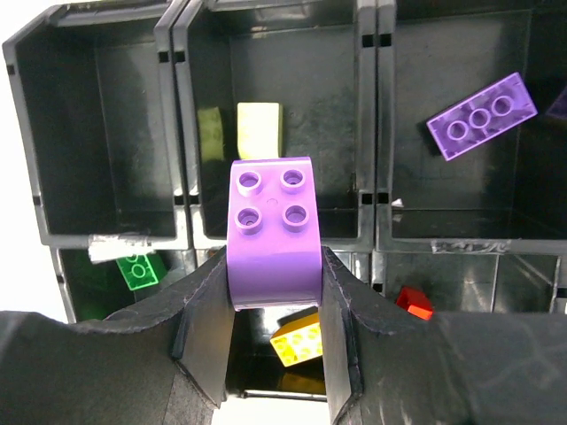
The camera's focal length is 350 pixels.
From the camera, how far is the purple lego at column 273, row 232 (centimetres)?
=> 12.4
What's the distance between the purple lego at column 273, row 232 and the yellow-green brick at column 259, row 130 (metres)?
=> 0.160
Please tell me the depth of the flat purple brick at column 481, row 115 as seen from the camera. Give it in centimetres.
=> 23.8
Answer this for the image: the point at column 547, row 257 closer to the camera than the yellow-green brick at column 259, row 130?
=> Yes
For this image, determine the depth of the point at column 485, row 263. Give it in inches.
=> 11.3
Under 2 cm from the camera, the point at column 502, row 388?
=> No
